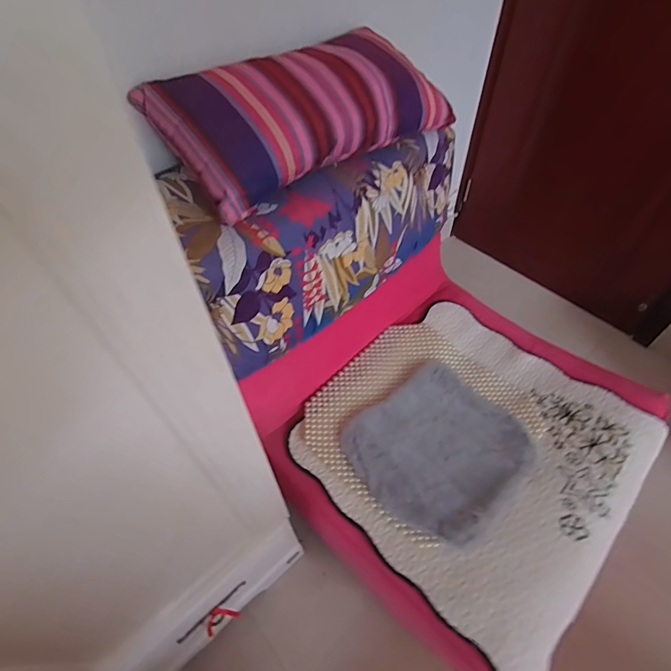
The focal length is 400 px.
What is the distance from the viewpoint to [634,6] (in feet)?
3.412

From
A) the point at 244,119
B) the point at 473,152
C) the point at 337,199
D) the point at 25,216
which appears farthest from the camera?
the point at 473,152

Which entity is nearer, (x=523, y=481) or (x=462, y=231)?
(x=523, y=481)

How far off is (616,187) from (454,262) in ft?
2.276

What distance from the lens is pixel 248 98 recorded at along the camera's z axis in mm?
653

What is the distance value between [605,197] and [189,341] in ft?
4.666

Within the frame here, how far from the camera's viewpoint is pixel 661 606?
1375mm

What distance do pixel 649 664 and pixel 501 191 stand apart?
1740 millimetres

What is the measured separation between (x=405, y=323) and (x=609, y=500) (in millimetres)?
573

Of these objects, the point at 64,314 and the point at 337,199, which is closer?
the point at 64,314

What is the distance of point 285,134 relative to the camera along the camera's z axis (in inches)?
26.15

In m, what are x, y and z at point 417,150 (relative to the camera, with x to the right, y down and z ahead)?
(0.180, -0.408, 0.887)

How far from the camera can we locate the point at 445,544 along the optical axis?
742 millimetres

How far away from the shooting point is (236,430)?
462mm

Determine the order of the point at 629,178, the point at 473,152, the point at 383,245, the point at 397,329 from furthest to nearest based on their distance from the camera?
the point at 473,152 > the point at 629,178 > the point at 397,329 > the point at 383,245

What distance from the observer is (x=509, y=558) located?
28.45 inches

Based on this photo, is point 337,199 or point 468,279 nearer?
point 337,199

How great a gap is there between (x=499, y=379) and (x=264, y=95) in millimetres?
788

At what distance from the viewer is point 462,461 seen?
0.846 meters

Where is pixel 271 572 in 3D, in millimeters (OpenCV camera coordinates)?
(-158, 584, 996)

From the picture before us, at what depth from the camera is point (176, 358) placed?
34.9cm

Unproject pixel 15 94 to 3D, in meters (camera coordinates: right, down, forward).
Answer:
(-0.139, -0.105, 0.175)

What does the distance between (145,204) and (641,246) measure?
1.496m
